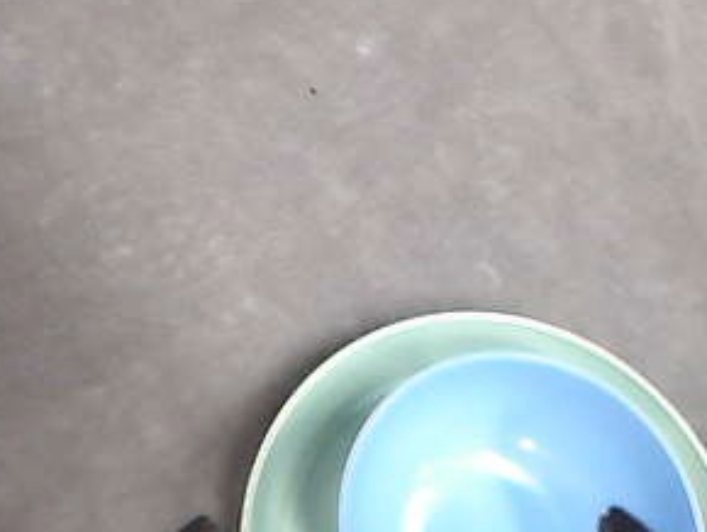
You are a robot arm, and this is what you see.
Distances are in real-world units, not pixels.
pixel [344, 289] to pixel [188, 494] dist: 11.3 cm
pixel [110, 457] vs pixel [288, 101] farther: pixel [288, 101]
3D dist pixel [86, 318] to pixel [84, 477]: 6.7 cm
dist pixel [461, 389] to pixel [288, 101]: 18.2 cm
pixel [344, 289] depth (from camera): 48.9 cm
sensor-to-pixel [461, 389] distance: 42.6 cm
range to pixel [84, 477]: 42.9 cm
